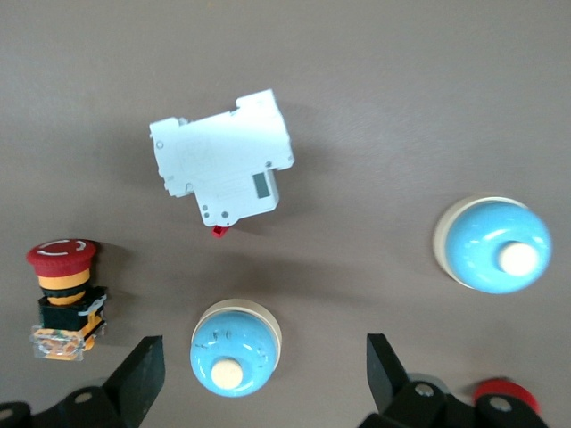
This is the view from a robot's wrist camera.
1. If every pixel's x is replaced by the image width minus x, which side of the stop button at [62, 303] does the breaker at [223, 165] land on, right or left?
left
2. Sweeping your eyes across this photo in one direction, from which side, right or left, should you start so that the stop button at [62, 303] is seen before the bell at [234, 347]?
left
